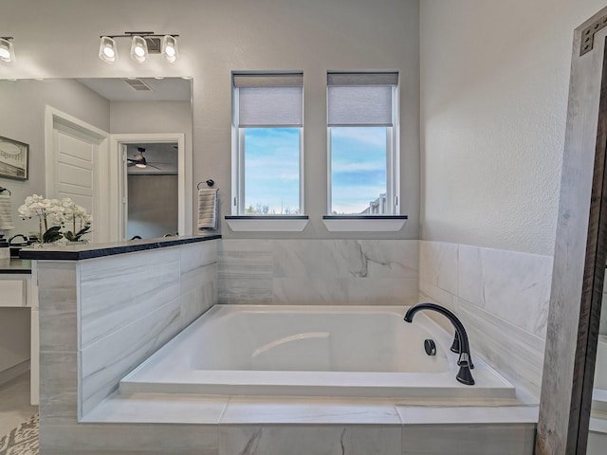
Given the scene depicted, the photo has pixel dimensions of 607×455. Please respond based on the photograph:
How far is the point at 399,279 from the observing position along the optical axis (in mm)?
1988

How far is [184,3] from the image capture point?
1.97m

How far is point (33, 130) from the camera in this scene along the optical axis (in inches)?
69.9

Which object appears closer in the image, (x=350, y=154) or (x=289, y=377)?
(x=289, y=377)

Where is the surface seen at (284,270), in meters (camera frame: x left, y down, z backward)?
(0.14, 0.31, -2.01)

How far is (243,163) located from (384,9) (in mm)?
1474

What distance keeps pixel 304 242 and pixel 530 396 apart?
4.53ft

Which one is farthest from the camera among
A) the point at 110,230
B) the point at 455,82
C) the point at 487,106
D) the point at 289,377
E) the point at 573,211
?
the point at 110,230

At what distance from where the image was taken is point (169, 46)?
1905mm

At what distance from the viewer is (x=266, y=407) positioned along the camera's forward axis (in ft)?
2.98

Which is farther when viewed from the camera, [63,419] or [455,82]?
[455,82]

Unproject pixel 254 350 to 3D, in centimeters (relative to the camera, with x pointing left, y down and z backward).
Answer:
(30, 76, -173)

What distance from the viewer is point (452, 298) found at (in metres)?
1.54

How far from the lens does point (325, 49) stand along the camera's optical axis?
78.0 inches

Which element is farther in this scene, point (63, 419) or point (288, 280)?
point (288, 280)

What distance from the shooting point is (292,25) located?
1976mm

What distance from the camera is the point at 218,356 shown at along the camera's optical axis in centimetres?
155

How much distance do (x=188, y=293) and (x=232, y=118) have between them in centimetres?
126

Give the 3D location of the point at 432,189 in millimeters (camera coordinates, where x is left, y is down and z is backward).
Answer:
(-830, -248, -1806)

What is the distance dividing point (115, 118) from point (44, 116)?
17.2 inches

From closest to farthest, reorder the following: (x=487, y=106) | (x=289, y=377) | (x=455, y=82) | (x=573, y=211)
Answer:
1. (x=573, y=211)
2. (x=289, y=377)
3. (x=487, y=106)
4. (x=455, y=82)

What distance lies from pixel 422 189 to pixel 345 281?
0.84 meters

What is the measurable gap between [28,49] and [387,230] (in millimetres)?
2817
